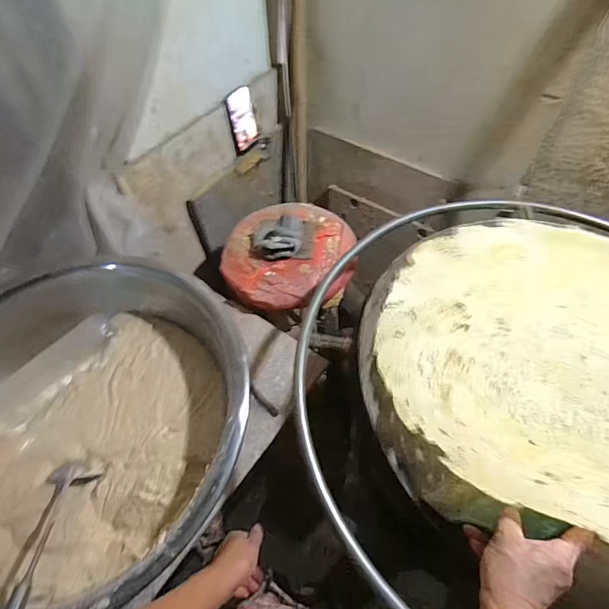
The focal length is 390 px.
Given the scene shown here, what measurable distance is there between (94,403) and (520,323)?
2.544ft

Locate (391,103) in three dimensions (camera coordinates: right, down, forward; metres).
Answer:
(0.232, -0.539, 1.048)

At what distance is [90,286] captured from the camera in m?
0.89

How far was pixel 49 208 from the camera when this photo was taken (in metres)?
0.78

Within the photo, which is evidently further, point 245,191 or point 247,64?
point 245,191

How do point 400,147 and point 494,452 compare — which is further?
point 400,147

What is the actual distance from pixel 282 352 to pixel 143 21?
682 millimetres

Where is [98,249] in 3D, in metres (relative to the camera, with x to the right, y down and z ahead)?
(-0.438, -0.116, 0.833)

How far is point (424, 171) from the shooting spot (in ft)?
3.69

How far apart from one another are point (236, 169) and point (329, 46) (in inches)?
16.08

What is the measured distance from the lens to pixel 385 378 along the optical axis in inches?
22.15

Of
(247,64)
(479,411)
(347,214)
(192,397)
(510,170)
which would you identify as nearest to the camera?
(479,411)

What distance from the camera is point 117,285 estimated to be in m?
0.91

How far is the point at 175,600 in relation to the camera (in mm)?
394

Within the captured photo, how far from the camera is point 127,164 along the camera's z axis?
851 millimetres

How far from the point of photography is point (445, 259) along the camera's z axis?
0.71m

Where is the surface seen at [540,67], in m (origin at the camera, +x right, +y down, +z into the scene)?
(0.478, -0.481, 0.795)

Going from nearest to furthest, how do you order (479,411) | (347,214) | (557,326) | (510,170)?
(479,411), (557,326), (510,170), (347,214)

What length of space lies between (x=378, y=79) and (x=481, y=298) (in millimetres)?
691

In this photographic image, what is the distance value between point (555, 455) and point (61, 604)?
70.4 cm

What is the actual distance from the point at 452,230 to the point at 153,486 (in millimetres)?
715

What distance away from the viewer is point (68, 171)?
743 millimetres

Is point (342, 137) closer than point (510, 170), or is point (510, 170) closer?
point (510, 170)
